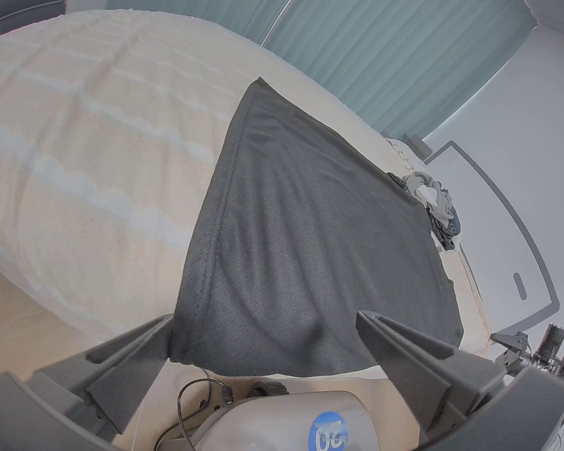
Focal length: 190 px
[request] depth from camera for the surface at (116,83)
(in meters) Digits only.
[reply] 0.117
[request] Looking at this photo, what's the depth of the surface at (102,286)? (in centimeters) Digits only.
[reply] 6.5
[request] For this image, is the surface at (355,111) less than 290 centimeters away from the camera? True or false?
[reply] True
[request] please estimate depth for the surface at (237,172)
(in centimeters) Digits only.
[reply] 14.5
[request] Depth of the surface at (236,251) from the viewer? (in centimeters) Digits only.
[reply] 11.1
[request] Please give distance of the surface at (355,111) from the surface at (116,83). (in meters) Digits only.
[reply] 1.792
